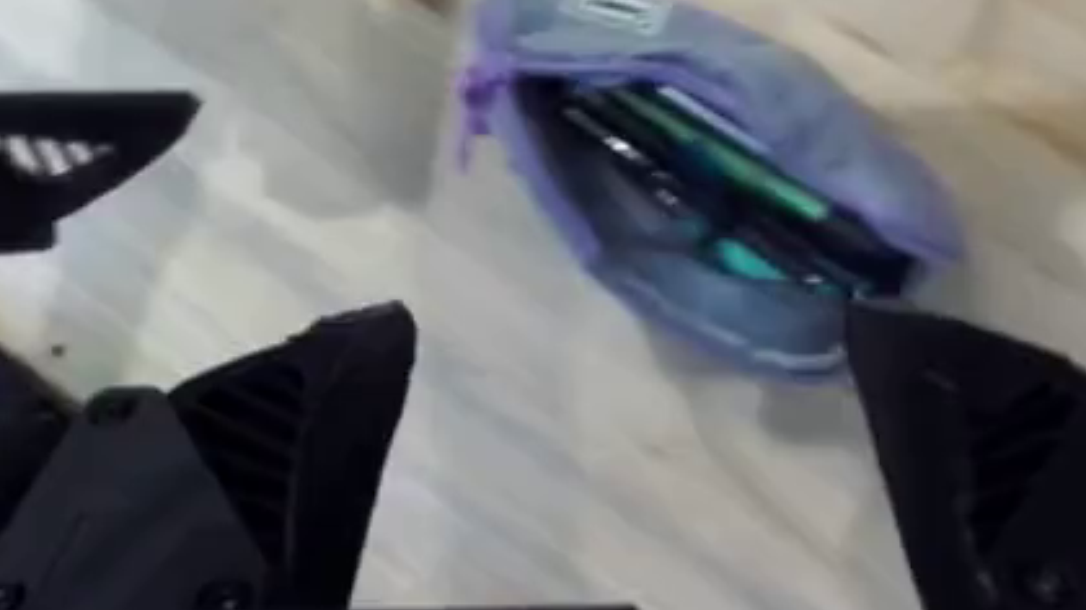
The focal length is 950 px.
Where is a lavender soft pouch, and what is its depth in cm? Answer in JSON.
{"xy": [585, 37], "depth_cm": 35.8}
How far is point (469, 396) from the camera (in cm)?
46.8
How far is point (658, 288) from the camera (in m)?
0.356
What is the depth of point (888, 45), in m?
0.407
